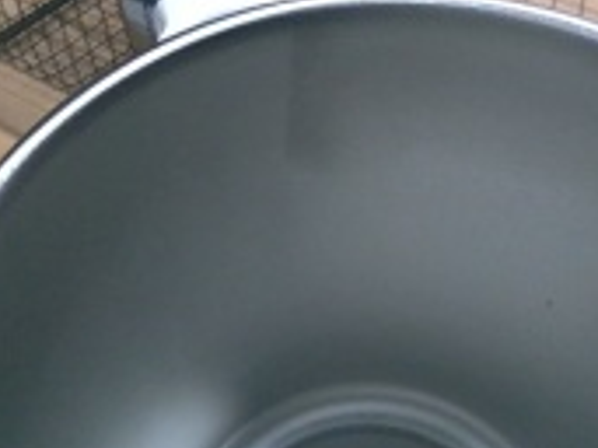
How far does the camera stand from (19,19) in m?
0.386

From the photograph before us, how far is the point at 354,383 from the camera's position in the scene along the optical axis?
0.106m

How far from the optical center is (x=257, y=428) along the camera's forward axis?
104mm

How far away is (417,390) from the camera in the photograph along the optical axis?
0.105 m

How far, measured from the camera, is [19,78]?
0.359 m

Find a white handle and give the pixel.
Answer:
(215, 5)

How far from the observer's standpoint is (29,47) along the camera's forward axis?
0.374 m
